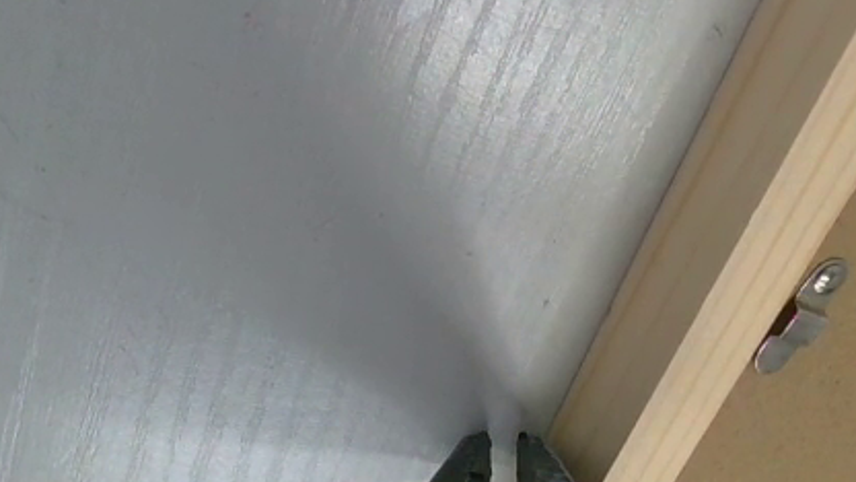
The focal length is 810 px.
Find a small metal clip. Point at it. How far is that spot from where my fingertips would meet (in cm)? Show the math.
Where the fingertips would meet: at (500, 450), depth ≈ 14.9 cm
Small metal clip: at (803, 318), depth ≈ 13.4 cm
Forward = object depth − fingertip depth = 13.4 − 14.9 = -1.5 cm
Right of the fingertips ≈ 5.1 cm
Down from the fingertips ≈ -2.4 cm
Distance = √(forward² + right² + down²) = √((-1.5)² + 5.1² + (-2.4)²) = 5.8 cm
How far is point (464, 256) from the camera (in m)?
0.118
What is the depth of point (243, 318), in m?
0.117
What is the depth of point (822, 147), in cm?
10.6
